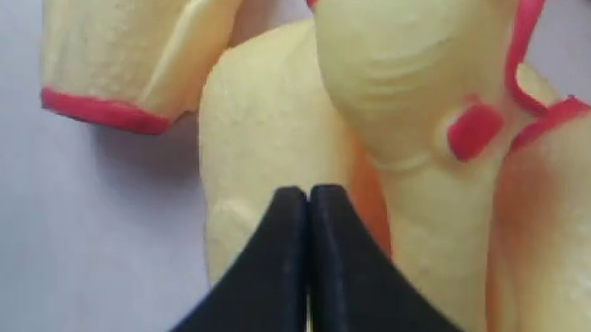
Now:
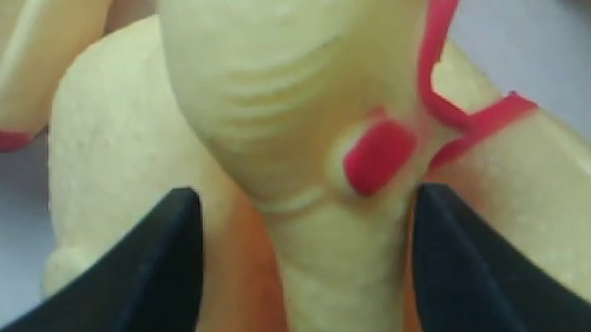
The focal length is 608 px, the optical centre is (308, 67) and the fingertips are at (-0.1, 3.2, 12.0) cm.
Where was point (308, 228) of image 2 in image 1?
[417, 185]
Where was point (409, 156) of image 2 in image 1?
[497, 132]
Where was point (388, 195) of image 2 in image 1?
[480, 163]
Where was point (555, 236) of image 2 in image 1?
out of view
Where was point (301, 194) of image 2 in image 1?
[412, 157]
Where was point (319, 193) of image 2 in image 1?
[426, 157]
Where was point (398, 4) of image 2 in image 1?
[493, 16]
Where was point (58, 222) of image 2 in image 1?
[212, 184]
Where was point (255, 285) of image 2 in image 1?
[372, 232]
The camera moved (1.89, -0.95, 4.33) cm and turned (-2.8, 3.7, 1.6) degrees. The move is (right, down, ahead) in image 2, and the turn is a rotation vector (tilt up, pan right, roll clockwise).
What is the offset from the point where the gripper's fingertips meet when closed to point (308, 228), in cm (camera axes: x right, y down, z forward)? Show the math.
Match in image 1: (417, 185)
Lens distortion: small
Corrected for the turn = (417, 185) rotated by (2.8, -3.7, -1.6) degrees = (379, 151)
Shift in y = 151 − 228 = -77 px
Pixels from centre = 151 − 67 = 84 px
Depth = (focal length × move down − pixels from centre × move ahead) ÷ shift = (608 × (-0.95) − 84 × 4.33) ÷ (-77) = (-577.6 − 363.72) ÷ (-77) = -941.32 ÷ (-77) = 12.2 cm
Right of the camera = (x − centre x) × depth ÷ focal length = (308 − 308) × 12.2 ÷ 608 = 0.0 cm
Down from the camera = (y − centre y) × depth ÷ focal length = (228 − 67) × 12.2 ÷ 608 = 3.2 cm
From the fingertips = (right, down, depth) − fingertips = (0.0, 3.2, 12.2) − (-0.1, 3.2, 12.0) = (0.1, 0.0, 0.2) cm
Between the fingers? yes
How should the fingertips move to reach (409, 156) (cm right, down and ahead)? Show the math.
Match in image 1: (497, 132)
Lens distortion: small
Corrected for the turn = (497, 132) rotated by (2.8, -3.7, -1.6) degrees = (455, 97)
Shift in y = 97 − 156 = -59 px
Pixels from centre = 97 − 67 = 30 px
Depth = (focal length × move down − pixels from centre × move ahead) ÷ shift = (608 × (-0.95) − 30 × 4.33) ÷ (-59) = (-577.6 − 129.9) ÷ (-59) = -707.5 ÷ (-59) = 12.0 cm
Right of the camera = (x − centre x) × depth ÷ focal length = (409 − 308) × 12.0 ÷ 608 = 2.0 cm
Down from the camera = (y − centre y) × depth ÷ focal length = (156 − 67) × 12.0 ÷ 608 = 1.8 cm
From the fingertips = (right, down, depth) − fingertips = (2.0, 1.8, 12.0) − (-0.1, 3.2, 12.0) = (2.1, -1.4, 0.0) cm
Between the fingers? maybe
